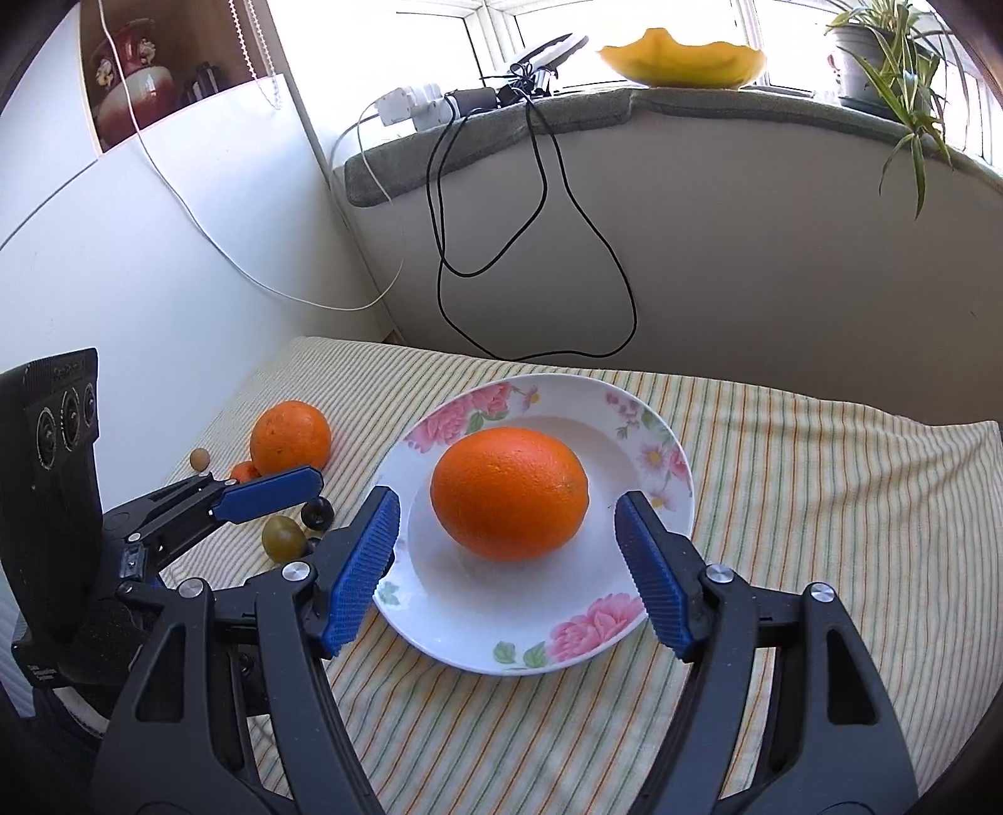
Compared with panning right, does panning the camera left carry less or more chance of the small brown nut at pixel 200,456 blocking the middle of the view?
A) less B) more
Answer:
B
Wiping the photo from its left edge toward its right edge, which gets reached sooner, the large orange at pixel 509,491 or the small brown nut at pixel 200,456?
A) the small brown nut B) the large orange
Answer:
A
If a sensor reports each object's distance from the lens in meters, which reading would be lower, the small brown nut at pixel 200,456 or the large orange at pixel 509,491?
A) the large orange B) the small brown nut
Answer:
A
